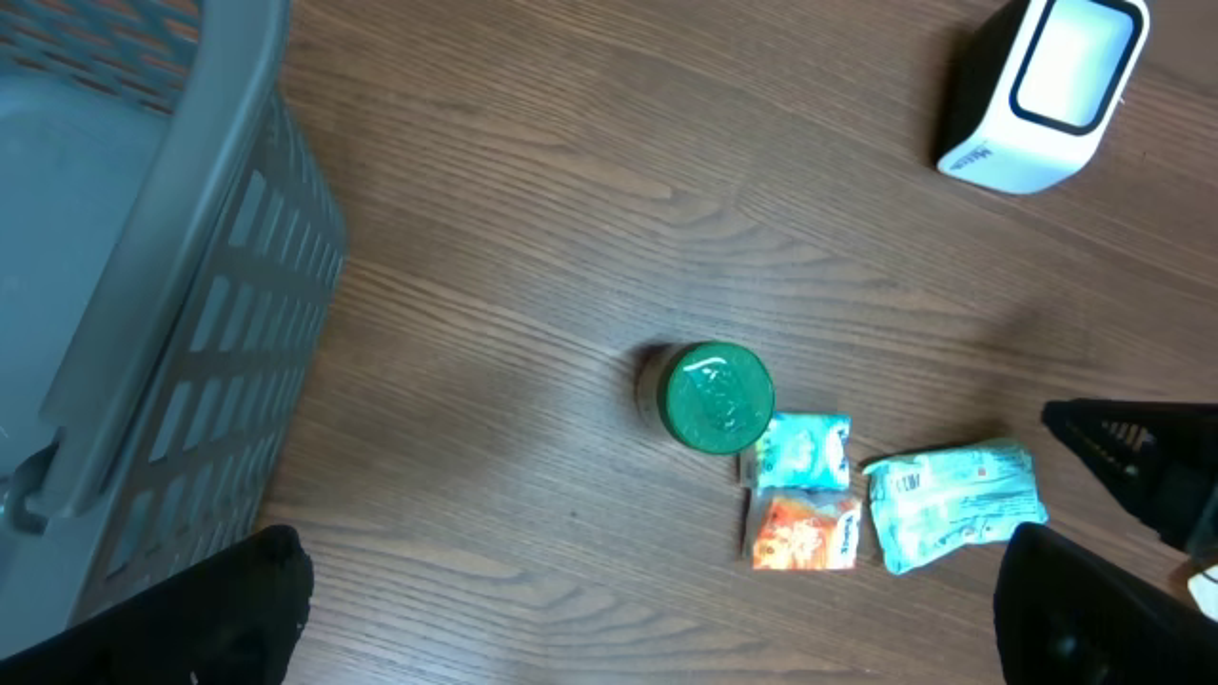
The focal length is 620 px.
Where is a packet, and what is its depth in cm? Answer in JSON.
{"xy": [954, 495], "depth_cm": 44.0}
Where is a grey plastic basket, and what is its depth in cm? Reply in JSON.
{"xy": [176, 236], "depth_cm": 13.3}
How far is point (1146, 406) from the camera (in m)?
0.36
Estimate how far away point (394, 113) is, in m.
0.41
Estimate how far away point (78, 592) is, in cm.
13.8
